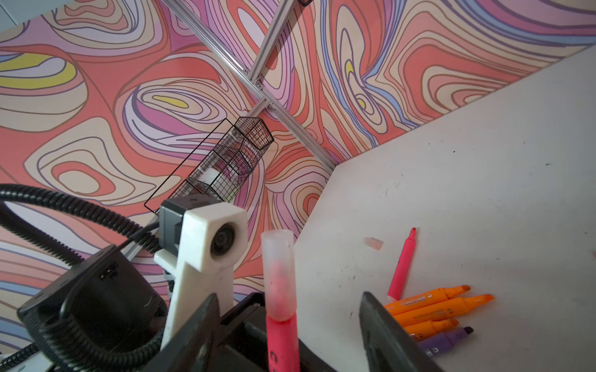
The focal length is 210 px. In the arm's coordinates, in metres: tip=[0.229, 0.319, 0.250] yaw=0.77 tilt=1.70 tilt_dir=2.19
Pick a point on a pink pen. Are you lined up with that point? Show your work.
Pink pen: pixel (283, 341)
Going straight down, the gripper lands at: (283, 304)
Gap right in the image: about -0.011 m
Gap up in the image: about -0.004 m
Image right, in the arm's axes = (cos(yaw), sin(yaw)) = (cos(0.77), sin(0.77)) = (0.718, 0.696)
Image up, in the arm's axes = (-sin(yaw), cos(yaw)) = (-0.696, 0.718)
Move = gap right * image right + gap up * image up = -0.011 * (0.718, 0.696) + (-0.004) * (-0.696, 0.718) = (-0.005, -0.011) m
New position = tip + move = (0.229, 0.319) + (-0.005, -0.011) = (0.224, 0.308) m
Length of the move = sqrt((-0.005)^2 + (-0.011)^2) = 0.012 m
Lined up (within 0.02 m)? 0.012 < 0.02, so yes
